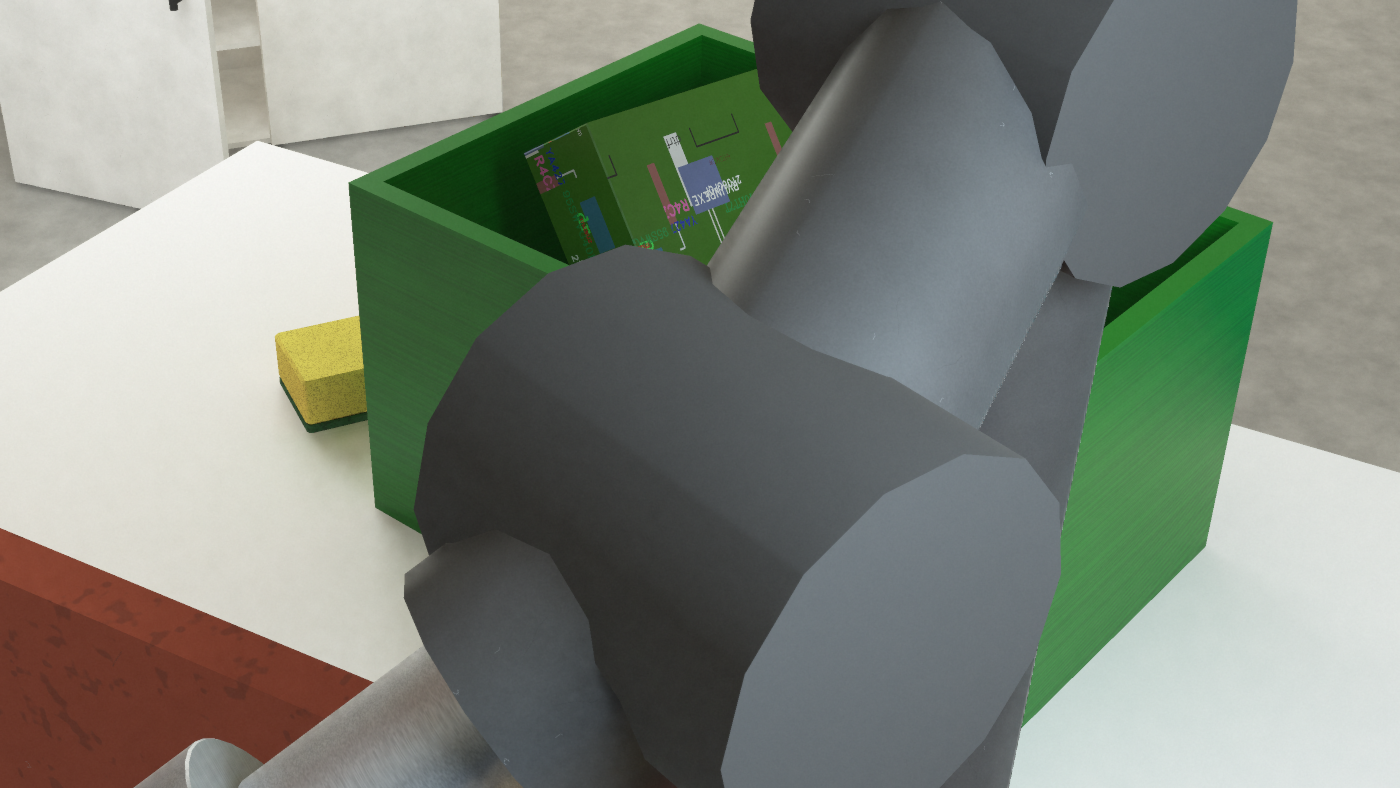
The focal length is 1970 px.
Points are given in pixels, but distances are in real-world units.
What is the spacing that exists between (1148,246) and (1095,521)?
45.9cm

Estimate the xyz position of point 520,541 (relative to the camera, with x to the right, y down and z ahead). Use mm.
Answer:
(-42, 35, 462)

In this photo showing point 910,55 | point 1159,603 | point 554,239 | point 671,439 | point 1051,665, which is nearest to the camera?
point 671,439

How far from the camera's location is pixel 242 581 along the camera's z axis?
1.129 m

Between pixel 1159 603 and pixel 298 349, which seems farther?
pixel 298 349

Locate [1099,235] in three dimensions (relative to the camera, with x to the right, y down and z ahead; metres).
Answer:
(0.112, -0.045, 0.554)

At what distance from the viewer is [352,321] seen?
1.296 metres

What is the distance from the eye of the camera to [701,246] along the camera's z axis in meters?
1.098

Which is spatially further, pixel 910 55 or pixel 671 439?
pixel 910 55

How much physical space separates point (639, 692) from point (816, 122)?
0.567 feet

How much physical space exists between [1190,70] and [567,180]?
1.877 ft

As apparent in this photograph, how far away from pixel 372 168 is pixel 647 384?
2.633 metres

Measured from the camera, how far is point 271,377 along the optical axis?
4.293ft

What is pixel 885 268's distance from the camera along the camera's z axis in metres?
0.486

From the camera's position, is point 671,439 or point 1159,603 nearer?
point 671,439

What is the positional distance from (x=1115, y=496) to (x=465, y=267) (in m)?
0.360

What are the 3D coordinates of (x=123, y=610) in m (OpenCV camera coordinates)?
(-0.182, 0.068, 0.620)

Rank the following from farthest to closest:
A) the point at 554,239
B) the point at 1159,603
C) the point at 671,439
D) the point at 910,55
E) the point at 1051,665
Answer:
1. the point at 554,239
2. the point at 1159,603
3. the point at 1051,665
4. the point at 910,55
5. the point at 671,439

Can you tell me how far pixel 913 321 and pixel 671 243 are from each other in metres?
0.608

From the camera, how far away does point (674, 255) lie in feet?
1.683

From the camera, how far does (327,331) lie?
128.5cm

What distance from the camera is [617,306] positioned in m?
0.476

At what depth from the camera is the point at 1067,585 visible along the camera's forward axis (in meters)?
1.017
